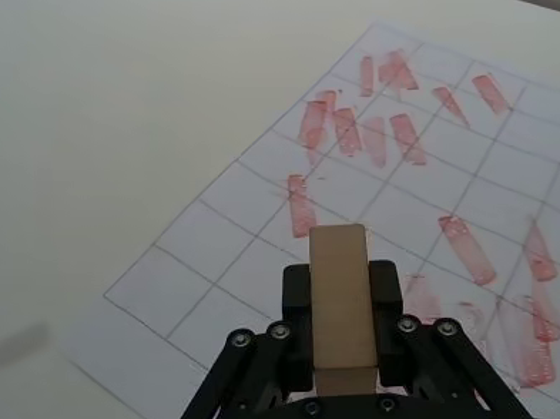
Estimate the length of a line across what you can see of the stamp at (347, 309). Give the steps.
Real size: about 1.8 cm
Opposite edges: (311, 311), (374, 308)
Apparent size = sqrt((374 - 311)^2 + (311 - 308)^2) = 63 px
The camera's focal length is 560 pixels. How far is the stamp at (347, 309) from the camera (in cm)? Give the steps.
Depth = focal length * real size / apparent size = 560 * 1.8 / 63 = 16.0 cm
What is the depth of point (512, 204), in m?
0.30
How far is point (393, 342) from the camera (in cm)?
15.1
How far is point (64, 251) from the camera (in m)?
0.28
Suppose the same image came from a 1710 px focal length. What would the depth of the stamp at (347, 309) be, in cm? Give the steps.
Depth = focal length * real size / apparent size = 1710 * 1.8 / 63 = 48.9 cm
